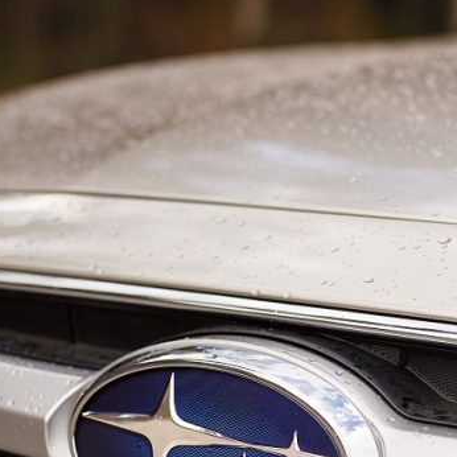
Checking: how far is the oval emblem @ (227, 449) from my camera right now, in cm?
83.9 centimetres.
